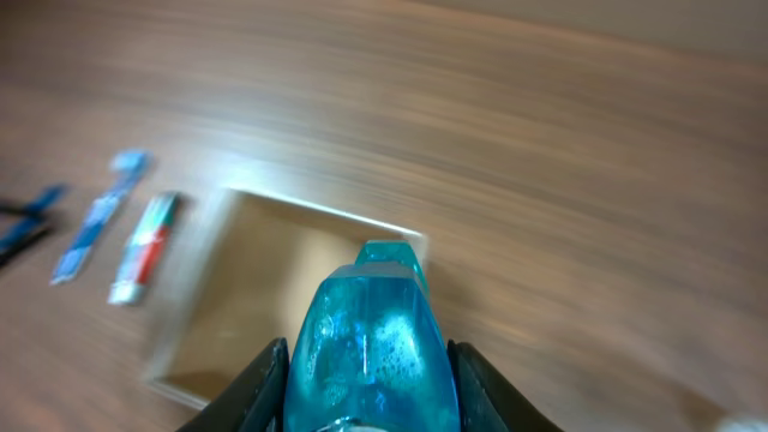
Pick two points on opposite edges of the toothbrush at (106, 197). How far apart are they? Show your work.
Physical span ≈ 19.4 cm
Edge pixels: (50, 282), (139, 150)
Span in the image = sqrt((139 - 50)^2 + (282 - 150)^2) = 159 px
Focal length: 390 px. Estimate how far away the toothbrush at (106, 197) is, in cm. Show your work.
Distance from the camera = focal length * physical span / span in the image = 390 * 19.4 / 159 = 47.6 cm
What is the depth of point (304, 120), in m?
0.496
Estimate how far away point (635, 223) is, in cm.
40.4
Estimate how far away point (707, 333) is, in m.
0.365
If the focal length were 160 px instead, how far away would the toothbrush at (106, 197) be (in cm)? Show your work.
Distance from the camera = focal length * physical span / span in the image = 160 * 19.4 / 159 = 19.5 cm
